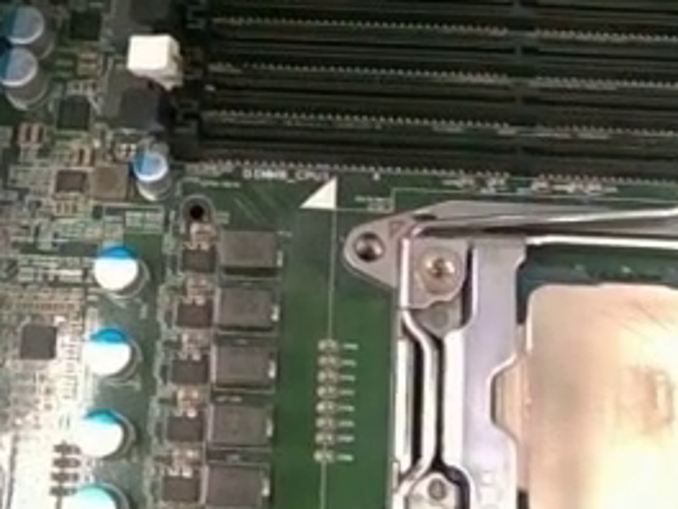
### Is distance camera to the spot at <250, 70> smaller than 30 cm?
yes

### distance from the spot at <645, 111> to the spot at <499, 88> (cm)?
about 2.8 cm

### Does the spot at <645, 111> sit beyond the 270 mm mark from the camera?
no

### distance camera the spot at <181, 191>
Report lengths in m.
about 0.191 m

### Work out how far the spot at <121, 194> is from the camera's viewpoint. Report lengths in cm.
about 18.8 cm

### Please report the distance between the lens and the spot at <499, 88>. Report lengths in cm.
about 19.4 cm

